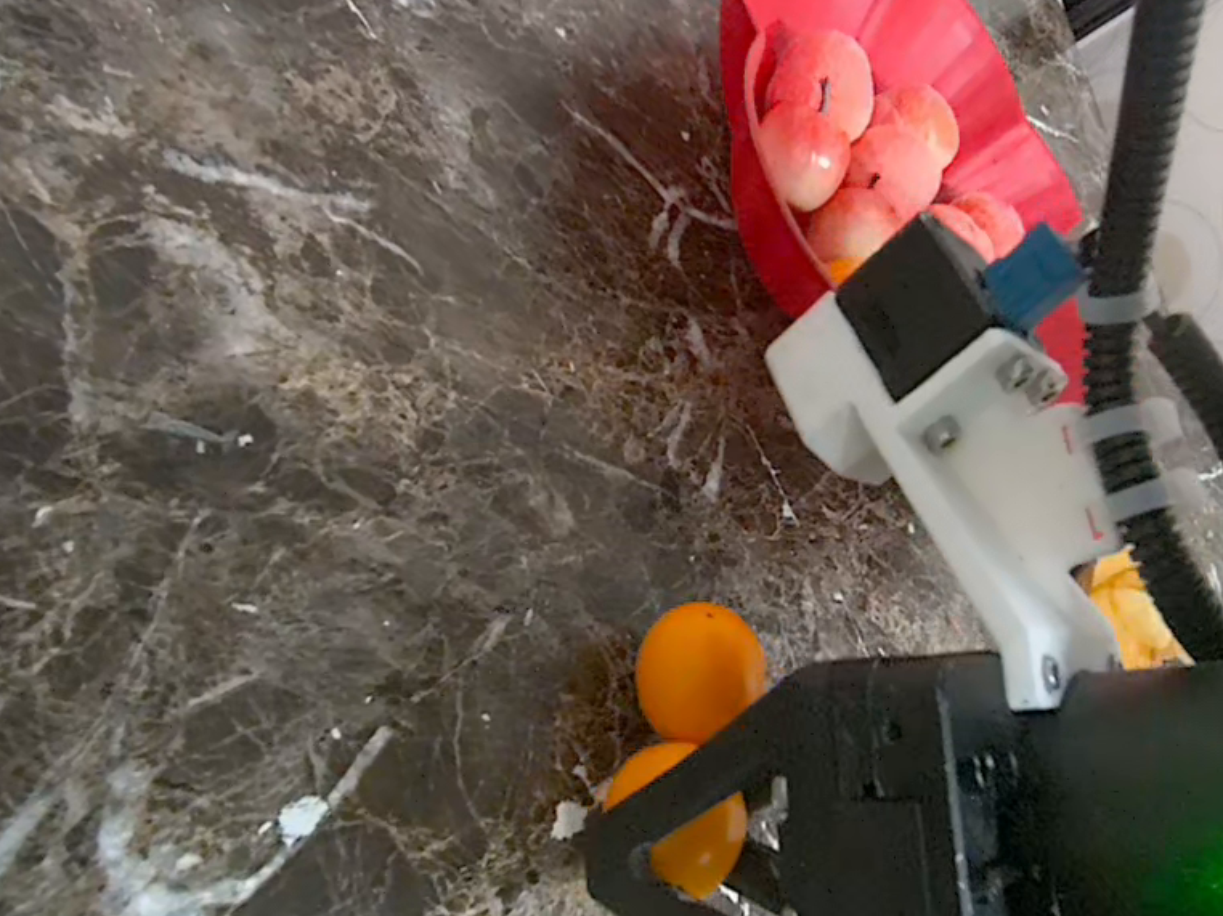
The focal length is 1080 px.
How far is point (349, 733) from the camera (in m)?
0.213
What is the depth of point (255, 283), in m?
0.231
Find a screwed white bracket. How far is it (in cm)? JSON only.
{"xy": [979, 445], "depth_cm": 21.3}
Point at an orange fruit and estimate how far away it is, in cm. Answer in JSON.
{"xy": [702, 672], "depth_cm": 25.5}
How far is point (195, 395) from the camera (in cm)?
21.3
